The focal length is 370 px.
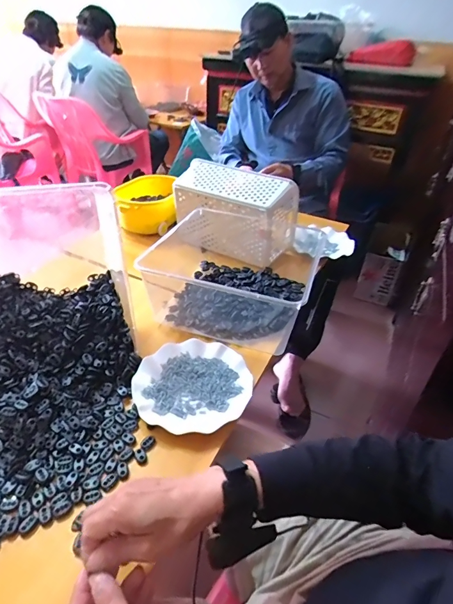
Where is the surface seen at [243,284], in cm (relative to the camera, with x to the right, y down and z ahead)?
(3.8, -3.9, 82.7)

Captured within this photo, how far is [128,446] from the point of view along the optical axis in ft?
1.680

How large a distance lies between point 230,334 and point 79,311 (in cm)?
26.5

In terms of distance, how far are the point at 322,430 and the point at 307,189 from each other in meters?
0.916

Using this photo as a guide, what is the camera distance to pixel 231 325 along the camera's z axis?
2.327 feet

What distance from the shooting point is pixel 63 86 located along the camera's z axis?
197.4 cm

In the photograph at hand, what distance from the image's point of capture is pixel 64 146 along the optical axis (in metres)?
2.107

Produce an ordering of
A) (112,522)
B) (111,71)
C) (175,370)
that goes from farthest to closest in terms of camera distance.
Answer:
(111,71), (175,370), (112,522)

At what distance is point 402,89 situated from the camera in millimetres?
1488

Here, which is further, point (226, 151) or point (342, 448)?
point (226, 151)

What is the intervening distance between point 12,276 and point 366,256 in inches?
55.12

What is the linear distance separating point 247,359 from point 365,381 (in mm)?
882

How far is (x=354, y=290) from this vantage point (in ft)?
5.742

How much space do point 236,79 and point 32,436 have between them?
1.532 metres

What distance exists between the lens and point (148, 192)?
44.46 inches

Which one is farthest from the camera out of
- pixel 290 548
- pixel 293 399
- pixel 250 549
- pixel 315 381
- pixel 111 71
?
pixel 111 71

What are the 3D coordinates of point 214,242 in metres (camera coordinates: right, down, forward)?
(-0.033, -0.155, 0.964)

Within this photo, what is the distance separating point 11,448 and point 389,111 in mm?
1776

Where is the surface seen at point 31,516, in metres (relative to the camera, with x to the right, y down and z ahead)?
(-0.230, 0.253, 0.435)

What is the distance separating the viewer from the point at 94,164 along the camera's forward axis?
6.986ft

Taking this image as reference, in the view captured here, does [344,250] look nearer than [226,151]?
Yes

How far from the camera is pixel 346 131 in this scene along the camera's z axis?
1484mm

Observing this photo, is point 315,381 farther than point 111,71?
No
